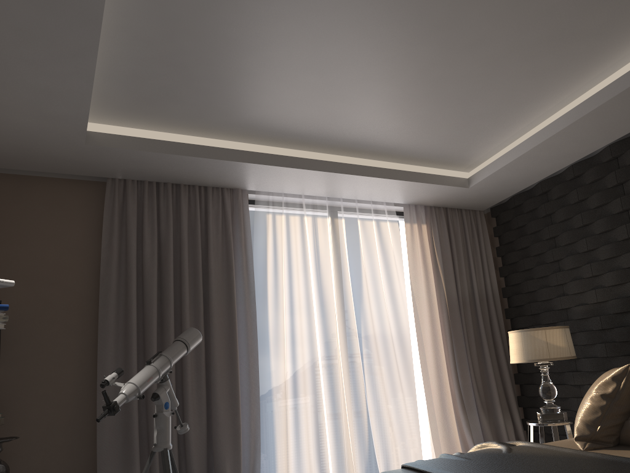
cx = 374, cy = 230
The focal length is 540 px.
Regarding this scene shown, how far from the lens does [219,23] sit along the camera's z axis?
8.25 ft

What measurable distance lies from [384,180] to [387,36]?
5.51 feet

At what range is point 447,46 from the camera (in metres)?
2.86

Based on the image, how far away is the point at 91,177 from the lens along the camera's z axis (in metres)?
3.79

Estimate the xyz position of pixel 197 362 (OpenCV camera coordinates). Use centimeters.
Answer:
(-121, 90, 370)

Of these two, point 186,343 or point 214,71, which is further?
point 186,343

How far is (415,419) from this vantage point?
4572 millimetres

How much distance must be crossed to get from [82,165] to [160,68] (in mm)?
1132

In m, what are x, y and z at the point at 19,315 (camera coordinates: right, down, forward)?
(-2.22, 0.52, 3.39)

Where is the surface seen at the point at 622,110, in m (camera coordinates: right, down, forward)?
(1.56, -0.76, 3.40)

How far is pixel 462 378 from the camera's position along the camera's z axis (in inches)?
189

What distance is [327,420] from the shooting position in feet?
13.8

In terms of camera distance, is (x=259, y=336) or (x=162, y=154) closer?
(x=162, y=154)

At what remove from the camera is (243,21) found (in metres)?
2.51

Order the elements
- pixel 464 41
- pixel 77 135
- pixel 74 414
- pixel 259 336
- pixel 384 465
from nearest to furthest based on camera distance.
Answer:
pixel 464 41, pixel 77 135, pixel 74 414, pixel 259 336, pixel 384 465

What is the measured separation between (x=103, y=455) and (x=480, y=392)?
118 inches

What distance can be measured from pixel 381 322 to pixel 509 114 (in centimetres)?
200

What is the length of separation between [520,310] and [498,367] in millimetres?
563

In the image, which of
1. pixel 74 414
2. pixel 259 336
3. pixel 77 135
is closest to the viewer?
pixel 77 135

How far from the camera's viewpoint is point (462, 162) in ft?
15.1

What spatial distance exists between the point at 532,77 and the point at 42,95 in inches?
105

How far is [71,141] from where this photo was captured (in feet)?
10.4

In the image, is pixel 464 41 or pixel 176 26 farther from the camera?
pixel 464 41
